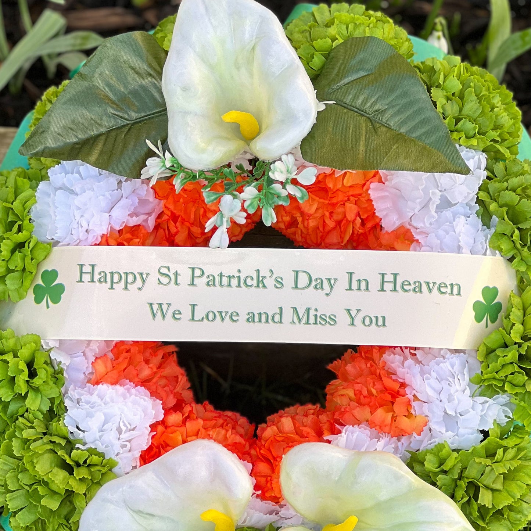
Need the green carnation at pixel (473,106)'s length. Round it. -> Approximately 0.09 m.
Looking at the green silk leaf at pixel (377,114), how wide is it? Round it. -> Approximately 0.08 m.
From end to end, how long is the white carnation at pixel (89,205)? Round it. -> Approximately 0.09 m.
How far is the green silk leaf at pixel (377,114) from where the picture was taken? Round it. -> Approximately 0.58 m.
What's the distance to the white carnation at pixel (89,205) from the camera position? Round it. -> Approximately 0.60 m.
